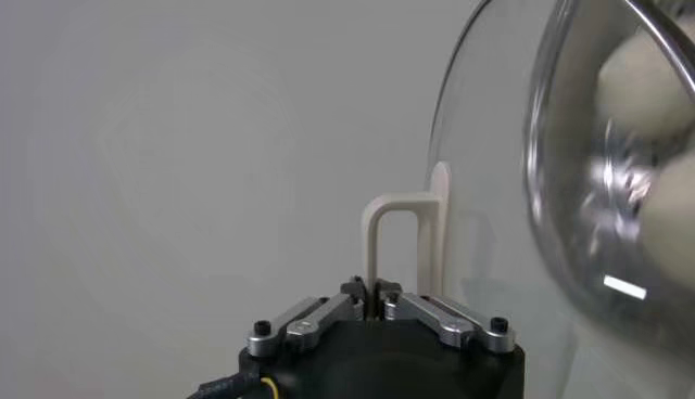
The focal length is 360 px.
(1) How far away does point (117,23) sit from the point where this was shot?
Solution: Looks like 46.9 cm.
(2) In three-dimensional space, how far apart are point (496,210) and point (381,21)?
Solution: It's about 30.1 cm.
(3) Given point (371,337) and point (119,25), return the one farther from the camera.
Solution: Point (119,25) is further.
